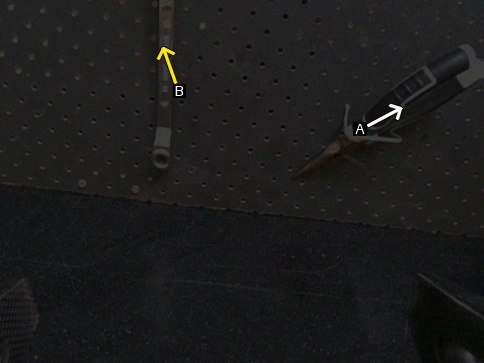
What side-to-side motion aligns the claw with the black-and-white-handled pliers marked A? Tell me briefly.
12.3 cm right, more or less.
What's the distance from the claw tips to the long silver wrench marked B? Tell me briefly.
Something like 25.1 cm.
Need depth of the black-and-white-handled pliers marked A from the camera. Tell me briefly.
Approximately 27.9 cm.
